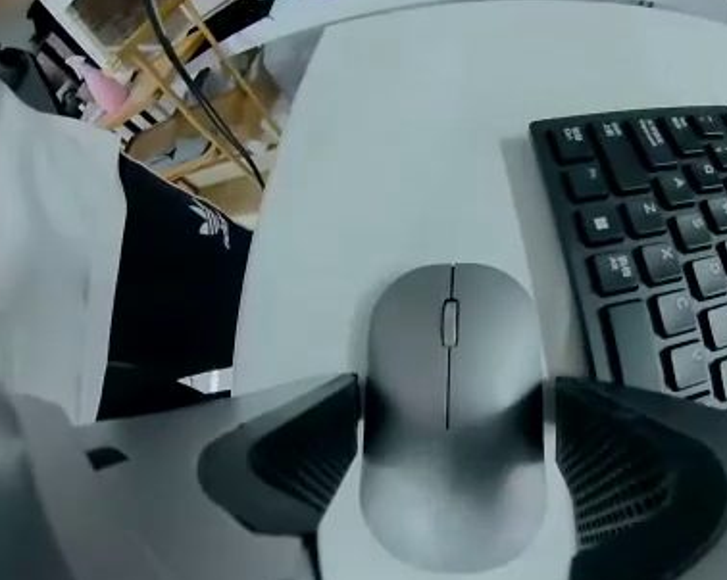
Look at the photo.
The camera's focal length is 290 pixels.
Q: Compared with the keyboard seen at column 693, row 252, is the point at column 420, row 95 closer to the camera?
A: no
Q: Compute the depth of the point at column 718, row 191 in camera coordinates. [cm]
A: approx. 5.9 cm
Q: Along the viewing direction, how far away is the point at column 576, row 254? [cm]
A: approx. 8.9 cm
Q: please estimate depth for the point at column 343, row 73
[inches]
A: approx. 7.0 in
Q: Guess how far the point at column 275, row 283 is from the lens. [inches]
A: approx. 6.0 in
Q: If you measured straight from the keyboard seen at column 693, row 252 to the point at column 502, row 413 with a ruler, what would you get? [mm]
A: approx. 100 mm
